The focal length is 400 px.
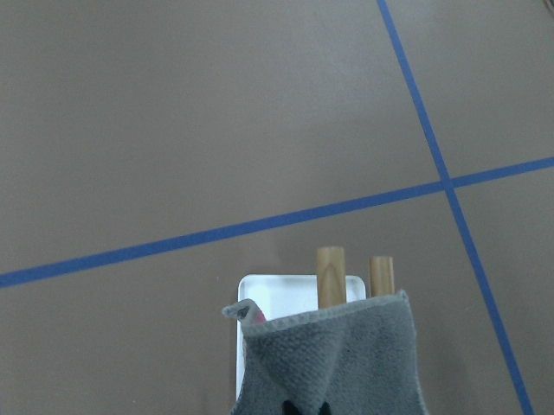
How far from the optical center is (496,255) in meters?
0.37

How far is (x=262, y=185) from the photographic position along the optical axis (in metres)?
0.35

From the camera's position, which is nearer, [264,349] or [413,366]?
[264,349]

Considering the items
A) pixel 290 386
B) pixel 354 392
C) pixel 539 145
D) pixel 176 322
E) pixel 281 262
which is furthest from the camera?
pixel 539 145

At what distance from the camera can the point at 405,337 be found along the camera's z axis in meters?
0.17

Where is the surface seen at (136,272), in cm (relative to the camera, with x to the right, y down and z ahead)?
(-10.9, 4.9, 31.0)

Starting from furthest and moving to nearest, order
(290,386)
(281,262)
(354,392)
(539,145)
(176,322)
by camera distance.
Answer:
1. (539,145)
2. (281,262)
3. (176,322)
4. (354,392)
5. (290,386)

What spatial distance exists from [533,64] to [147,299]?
468 millimetres

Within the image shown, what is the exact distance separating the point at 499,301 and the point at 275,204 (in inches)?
8.71

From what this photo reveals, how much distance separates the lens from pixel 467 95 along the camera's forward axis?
41.6cm

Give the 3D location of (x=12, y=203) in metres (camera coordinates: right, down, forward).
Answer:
(-0.202, -0.005, 0.306)

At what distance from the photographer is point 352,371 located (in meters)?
0.15

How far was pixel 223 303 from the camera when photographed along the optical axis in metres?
0.32

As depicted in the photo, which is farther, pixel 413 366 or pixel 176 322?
pixel 176 322

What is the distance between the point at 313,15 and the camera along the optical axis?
1.328 feet

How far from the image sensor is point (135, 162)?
332 mm

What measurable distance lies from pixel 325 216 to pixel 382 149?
9.0 cm

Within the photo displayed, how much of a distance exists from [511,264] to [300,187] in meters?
0.21

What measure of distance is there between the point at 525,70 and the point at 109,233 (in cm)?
45.6

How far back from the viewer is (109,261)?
0.31m

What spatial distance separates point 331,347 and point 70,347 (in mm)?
231

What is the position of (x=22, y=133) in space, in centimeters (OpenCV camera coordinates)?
(-20.4, -6.1, 32.1)
